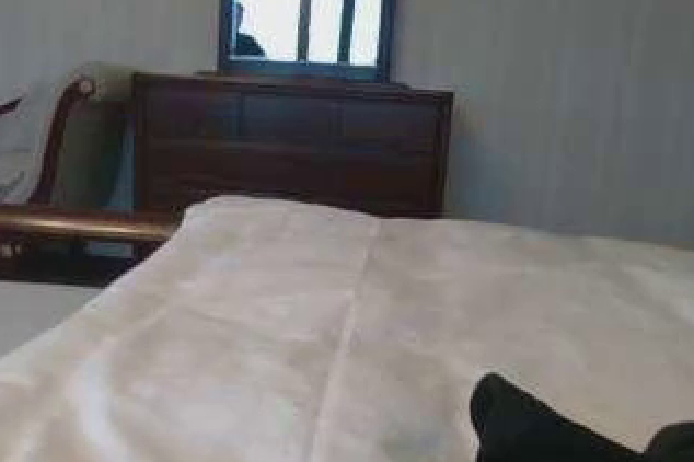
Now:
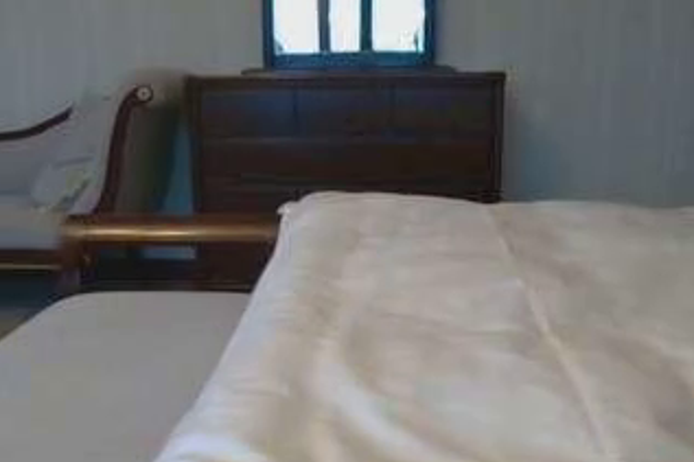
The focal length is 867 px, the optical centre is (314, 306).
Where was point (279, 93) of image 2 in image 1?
[226, 97]
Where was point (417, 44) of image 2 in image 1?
[371, 59]
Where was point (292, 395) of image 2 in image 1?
[34, 389]
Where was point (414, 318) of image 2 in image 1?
[225, 322]
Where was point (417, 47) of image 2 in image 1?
[371, 61]
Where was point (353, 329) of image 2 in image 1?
[150, 328]
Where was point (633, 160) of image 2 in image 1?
[582, 191]
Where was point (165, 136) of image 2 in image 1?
[110, 132]
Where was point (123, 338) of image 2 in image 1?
out of view
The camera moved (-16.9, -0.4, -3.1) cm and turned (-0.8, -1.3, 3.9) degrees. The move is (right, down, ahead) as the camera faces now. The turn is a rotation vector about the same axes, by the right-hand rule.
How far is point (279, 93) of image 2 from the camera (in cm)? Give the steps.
Same point in image 1: (226, 97)
Lens distortion: small
Without the rotation = (226, 97) rotated by (0.8, 1.3, -3.9) degrees = (231, 90)
Disparity in x = 231 - 279 = -48 px
Pixels from centre = 231 - 314 = -83 px
Depth = (focal length * move right - pixels from centre * move ahead) / disparity = (867 * (-16.9) - (-83) * (-3.1)) / (-48) = (-14652.3 - 257.3) / (-48) = -14909.6 / (-48) = 310.6 cm
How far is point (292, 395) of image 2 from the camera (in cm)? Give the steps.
Same point in image 1: (34, 389)
Lens distortion: small
Without the rotation = (34, 389) rotated by (0.8, 1.3, -3.9) degrees = (62, 394)
Disparity in x = 62 - 292 = -230 px
Pixels from centre = 62 - 314 = -252 px
Depth = (focal length * move right - pixels from centre * move ahead) / disparity = (867 * (-16.9) - (-252) * (-3.1)) / (-230) = (-14652.3 - 781.2) / (-230) = -15433.5 / (-230) = 67.1 cm
